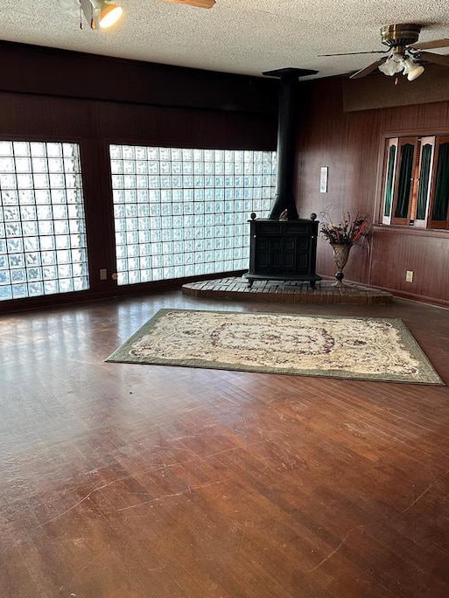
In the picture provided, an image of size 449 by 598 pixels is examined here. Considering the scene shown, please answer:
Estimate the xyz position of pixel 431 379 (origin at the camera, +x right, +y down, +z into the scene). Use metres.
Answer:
(1.53, 0.60, 3.67)

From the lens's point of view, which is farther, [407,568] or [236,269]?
[236,269]

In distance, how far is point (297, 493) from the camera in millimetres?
2397

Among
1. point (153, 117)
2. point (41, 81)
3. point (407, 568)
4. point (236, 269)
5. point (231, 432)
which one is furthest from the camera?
point (236, 269)

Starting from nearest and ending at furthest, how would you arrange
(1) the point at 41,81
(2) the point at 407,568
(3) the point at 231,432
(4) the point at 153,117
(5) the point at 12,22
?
1. (2) the point at 407,568
2. (3) the point at 231,432
3. (5) the point at 12,22
4. (1) the point at 41,81
5. (4) the point at 153,117

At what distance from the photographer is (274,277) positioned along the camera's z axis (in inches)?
246

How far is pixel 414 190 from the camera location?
584 cm

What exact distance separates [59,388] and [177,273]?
3.47 meters

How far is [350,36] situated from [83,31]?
239cm

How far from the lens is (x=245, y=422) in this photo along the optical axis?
121 inches

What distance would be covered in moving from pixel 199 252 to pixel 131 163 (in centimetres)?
155

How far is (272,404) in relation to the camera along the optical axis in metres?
3.31

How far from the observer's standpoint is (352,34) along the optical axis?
172 inches

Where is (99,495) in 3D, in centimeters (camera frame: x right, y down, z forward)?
(-60, 94, 238)

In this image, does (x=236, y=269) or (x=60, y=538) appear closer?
(x=60, y=538)

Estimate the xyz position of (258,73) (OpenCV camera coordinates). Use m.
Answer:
(0.44, -2.93, 6.43)

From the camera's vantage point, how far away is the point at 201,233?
6.97 m

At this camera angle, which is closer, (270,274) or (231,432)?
(231,432)

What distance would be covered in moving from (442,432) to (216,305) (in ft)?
10.6

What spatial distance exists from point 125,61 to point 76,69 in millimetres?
594

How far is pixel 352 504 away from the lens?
232cm

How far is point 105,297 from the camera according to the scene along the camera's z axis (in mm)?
6165

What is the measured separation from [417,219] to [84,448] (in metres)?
4.68
